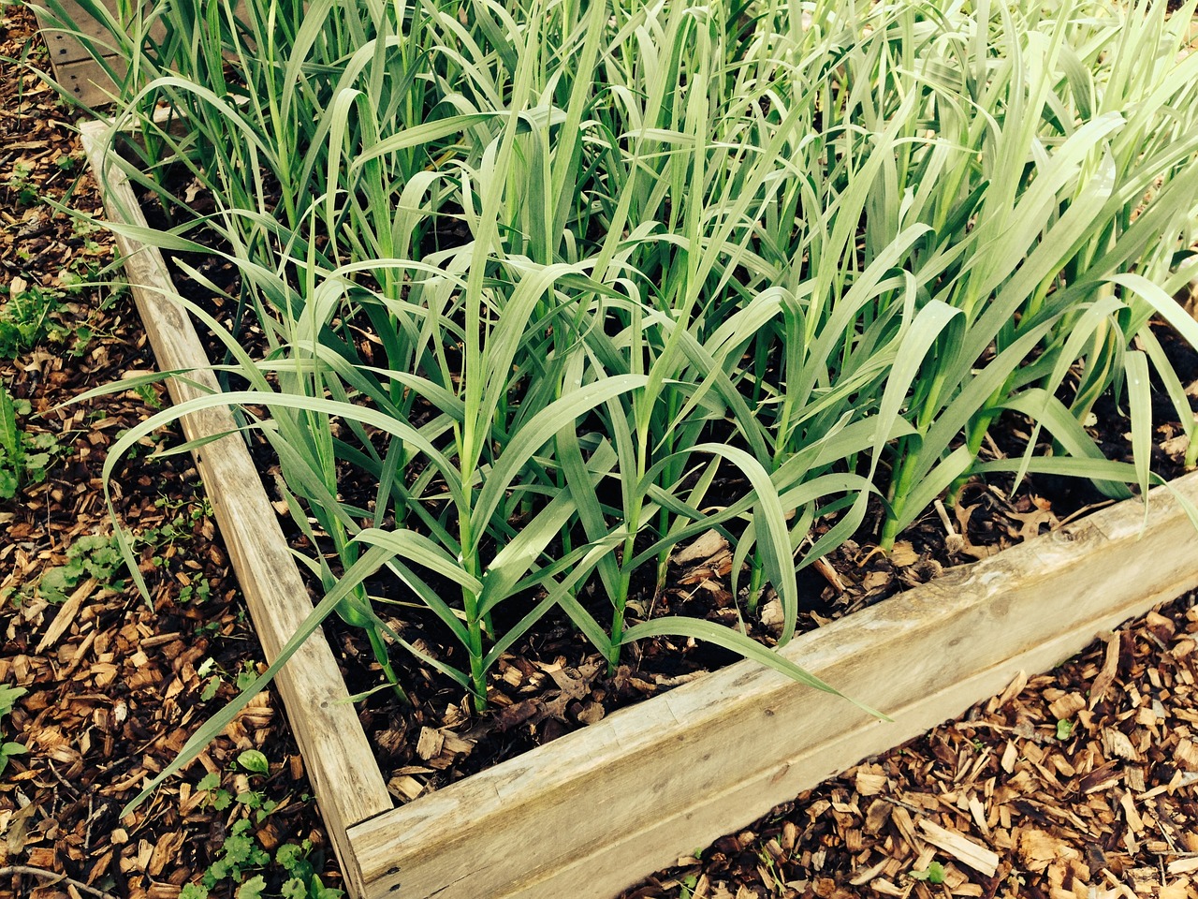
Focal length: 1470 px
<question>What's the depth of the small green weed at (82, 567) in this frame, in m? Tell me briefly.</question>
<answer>About 1.35 m.</answer>
